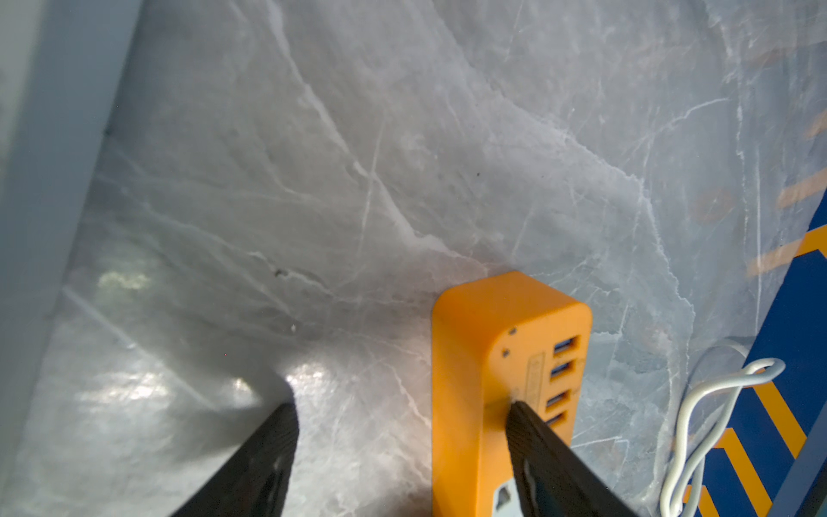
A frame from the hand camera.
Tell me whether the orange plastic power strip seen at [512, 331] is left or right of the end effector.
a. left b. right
b.
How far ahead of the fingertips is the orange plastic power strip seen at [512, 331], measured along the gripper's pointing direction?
0.6 centimeters
